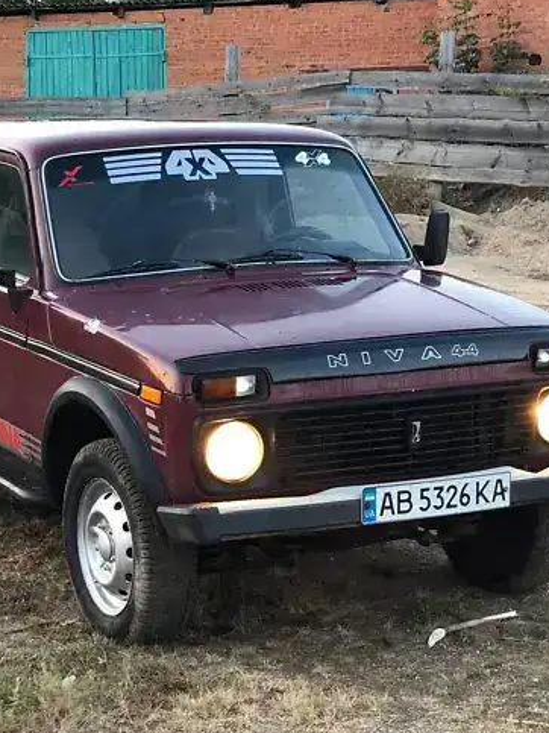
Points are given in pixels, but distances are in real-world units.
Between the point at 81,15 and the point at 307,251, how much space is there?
21.8m

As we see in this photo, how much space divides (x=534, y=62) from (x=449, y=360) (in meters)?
18.9

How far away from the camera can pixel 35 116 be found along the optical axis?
22671 mm

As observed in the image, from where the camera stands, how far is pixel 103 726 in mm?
4388

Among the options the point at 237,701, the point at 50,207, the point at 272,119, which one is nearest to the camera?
the point at 237,701

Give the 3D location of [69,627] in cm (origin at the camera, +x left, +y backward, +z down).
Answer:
(76, -535, 97)

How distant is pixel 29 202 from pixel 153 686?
2.07 metres

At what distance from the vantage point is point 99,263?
5.54m

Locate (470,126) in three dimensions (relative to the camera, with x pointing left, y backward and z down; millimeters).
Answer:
(-2472, -18451, -3019)

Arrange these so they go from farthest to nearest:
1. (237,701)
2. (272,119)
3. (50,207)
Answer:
(272,119) > (50,207) > (237,701)

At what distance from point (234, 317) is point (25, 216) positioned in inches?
49.8

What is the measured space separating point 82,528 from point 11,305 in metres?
1.02

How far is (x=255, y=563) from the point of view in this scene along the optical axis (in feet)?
16.6

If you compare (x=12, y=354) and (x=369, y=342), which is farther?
(x=12, y=354)

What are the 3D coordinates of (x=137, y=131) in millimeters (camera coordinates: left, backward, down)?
(562, -5943, -962)

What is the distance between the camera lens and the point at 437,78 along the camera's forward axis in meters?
19.2

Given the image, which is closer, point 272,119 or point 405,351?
point 405,351

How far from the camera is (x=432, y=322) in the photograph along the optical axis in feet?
16.3

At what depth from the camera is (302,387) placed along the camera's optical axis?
15.3 feet

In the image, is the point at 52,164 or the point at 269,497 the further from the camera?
the point at 52,164

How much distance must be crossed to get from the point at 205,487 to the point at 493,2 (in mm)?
19904

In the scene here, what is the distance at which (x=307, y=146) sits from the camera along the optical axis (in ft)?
20.3

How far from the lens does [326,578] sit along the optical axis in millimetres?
5915
